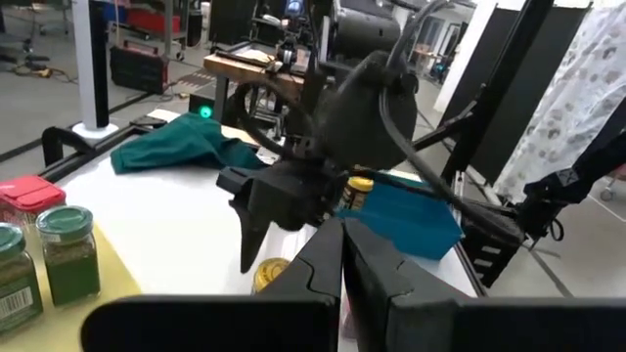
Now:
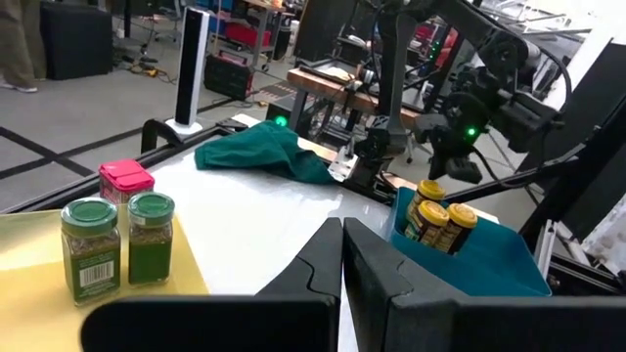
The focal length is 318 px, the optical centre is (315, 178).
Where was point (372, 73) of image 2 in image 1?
[290, 53]
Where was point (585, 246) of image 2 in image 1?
[495, 189]
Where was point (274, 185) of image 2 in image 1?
[203, 177]
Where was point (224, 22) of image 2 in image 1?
[124, 8]
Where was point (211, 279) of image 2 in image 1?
[149, 282]
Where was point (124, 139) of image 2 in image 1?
[24, 153]
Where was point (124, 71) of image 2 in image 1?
[7, 74]
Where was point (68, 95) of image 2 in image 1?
out of view
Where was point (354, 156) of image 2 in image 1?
[282, 138]
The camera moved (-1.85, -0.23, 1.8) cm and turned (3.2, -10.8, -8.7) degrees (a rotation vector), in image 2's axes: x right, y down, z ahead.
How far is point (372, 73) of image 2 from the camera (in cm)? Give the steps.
Match in image 1: (290, 53)
Lens distortion: small
Without the rotation = (290, 53) rotated by (-3.2, 10.8, 8.7) degrees = (368, 74)
Parallax in x = 368 − 372 = -4 px, too small to triangulate
Estimated depth ≈ 160.7 cm
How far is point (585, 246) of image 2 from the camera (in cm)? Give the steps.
Match in image 1: (495, 189)
Lens distortion: small
Without the rotation = (495, 189) rotated by (-3.2, 10.8, 8.7) degrees = (580, 246)
Parallax in x = 580 − 585 = -5 px, too small to triangulate
Estimated depth ≈ 275.0 cm
